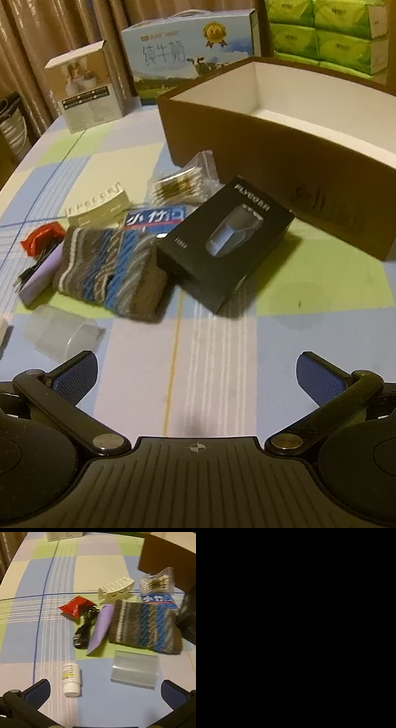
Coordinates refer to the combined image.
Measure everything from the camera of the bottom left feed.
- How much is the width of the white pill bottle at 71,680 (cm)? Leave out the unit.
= 2.8
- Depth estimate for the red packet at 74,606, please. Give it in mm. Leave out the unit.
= 324
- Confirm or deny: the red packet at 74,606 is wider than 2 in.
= No
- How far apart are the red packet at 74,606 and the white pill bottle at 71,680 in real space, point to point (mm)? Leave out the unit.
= 149
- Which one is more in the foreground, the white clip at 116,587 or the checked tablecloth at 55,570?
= white clip
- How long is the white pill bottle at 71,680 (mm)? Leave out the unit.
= 52
